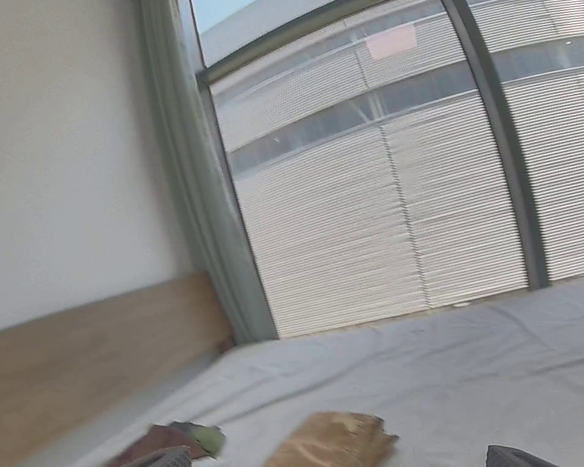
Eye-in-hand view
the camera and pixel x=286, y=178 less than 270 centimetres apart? yes
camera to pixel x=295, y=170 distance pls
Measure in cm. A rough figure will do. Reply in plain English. The depth of pixel x=295, y=170 is 172 centimetres.
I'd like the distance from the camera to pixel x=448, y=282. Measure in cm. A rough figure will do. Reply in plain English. In camera coordinates, pixel x=448, y=282 has a depth of 140 centimetres.
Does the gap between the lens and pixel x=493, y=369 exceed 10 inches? yes
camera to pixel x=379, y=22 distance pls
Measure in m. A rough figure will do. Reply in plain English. The camera sees pixel x=379, y=22 at a depth of 1.51 metres.
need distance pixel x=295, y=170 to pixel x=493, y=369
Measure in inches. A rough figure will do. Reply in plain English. From pixel x=295, y=170 to pixel x=493, y=369 it is 53 inches.
